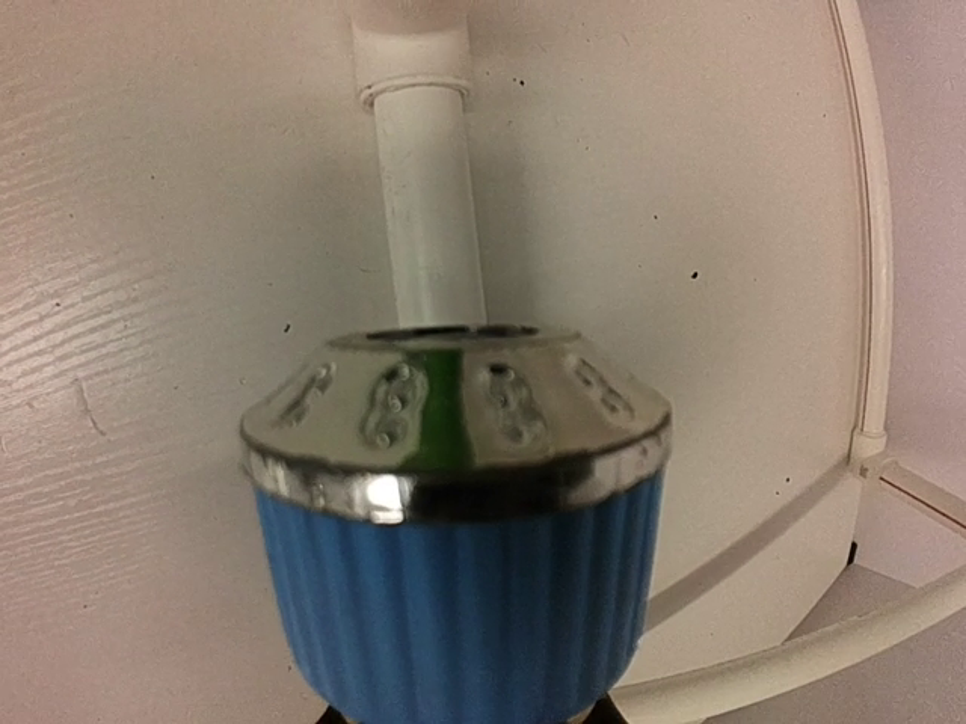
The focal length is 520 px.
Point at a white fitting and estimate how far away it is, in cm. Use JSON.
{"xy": [420, 128], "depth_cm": 14.2}
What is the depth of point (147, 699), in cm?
13.2
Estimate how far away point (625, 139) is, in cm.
19.9
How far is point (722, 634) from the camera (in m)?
0.313
